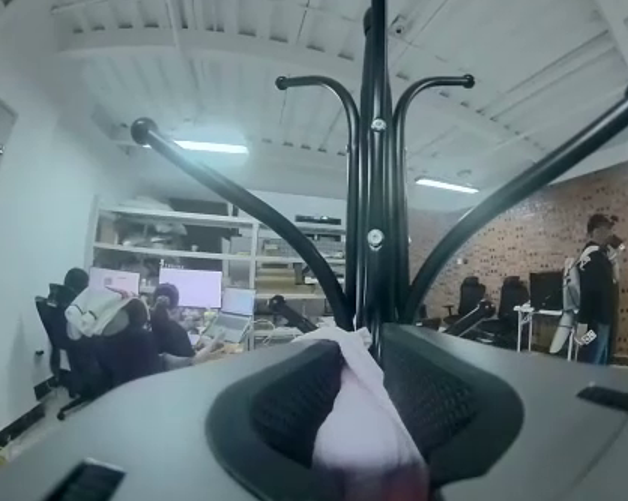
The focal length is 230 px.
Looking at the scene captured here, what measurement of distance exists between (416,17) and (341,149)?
1920 millimetres

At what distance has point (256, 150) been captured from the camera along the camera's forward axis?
9.182 feet

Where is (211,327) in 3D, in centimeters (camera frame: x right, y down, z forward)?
(-87.5, 65.5, 188.0)

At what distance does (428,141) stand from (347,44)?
1608 mm

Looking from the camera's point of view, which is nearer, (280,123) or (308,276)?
(280,123)

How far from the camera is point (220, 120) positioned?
89.47 inches

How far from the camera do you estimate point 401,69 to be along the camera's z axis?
4.390 ft

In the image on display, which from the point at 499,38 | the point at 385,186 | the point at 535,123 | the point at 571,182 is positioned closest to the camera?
the point at 385,186

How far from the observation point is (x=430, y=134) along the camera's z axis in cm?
212.4

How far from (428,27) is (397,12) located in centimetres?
24.5

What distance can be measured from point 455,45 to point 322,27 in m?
0.947

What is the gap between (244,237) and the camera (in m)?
4.082

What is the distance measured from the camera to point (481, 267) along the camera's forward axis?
3517mm

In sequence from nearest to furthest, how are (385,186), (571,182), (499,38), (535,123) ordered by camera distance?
(385,186) → (499,38) → (535,123) → (571,182)

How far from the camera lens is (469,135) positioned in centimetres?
197.5

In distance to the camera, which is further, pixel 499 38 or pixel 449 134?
pixel 449 134

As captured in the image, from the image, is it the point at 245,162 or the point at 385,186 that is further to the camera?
the point at 245,162

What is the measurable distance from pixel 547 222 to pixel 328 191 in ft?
11.398

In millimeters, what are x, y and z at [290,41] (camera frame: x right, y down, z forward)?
(-234, -1439, 1217)

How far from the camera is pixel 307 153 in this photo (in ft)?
9.478

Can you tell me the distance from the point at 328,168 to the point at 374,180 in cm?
305.4

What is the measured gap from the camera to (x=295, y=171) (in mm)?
3196

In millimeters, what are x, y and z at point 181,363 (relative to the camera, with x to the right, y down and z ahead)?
(-745, 628, 1164)
